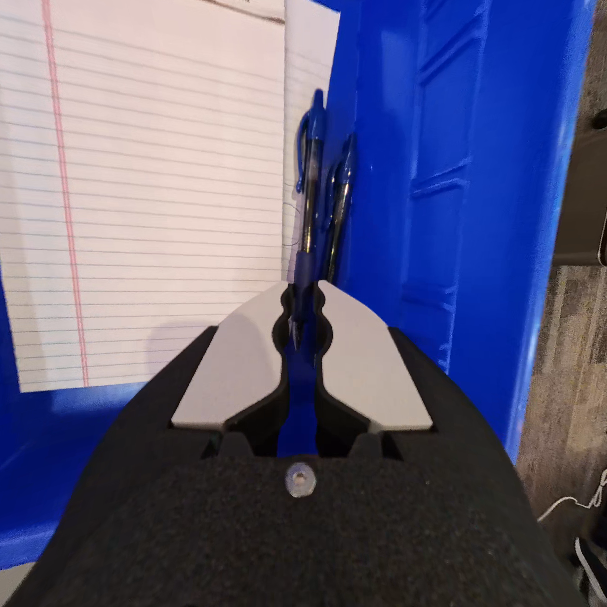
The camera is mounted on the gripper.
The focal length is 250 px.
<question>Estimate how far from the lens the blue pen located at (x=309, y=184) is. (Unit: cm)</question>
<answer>13.7 centimeters.</answer>
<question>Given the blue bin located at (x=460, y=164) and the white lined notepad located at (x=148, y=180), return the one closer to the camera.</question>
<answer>The blue bin.</answer>
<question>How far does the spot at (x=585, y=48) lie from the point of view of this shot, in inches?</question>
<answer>2.6 inches.</answer>
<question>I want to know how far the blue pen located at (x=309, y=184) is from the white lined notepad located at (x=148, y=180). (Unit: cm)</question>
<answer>8.0 centimeters.</answer>
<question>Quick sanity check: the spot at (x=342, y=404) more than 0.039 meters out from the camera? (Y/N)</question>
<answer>Y.</answer>
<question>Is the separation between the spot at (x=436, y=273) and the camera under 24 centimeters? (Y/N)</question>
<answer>Y.</answer>
